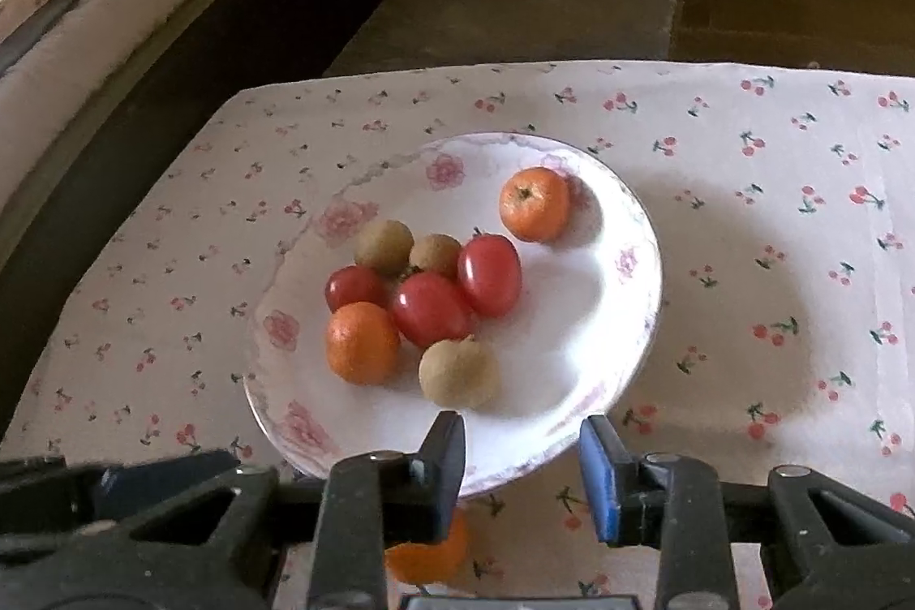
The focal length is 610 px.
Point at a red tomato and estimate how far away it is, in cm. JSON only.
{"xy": [488, 260], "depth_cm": 25.4}
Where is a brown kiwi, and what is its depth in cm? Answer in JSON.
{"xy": [384, 242], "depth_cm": 27.9}
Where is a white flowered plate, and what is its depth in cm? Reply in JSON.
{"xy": [574, 341], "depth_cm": 24.9}
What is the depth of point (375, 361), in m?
0.242
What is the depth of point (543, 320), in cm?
26.0
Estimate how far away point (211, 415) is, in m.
0.275
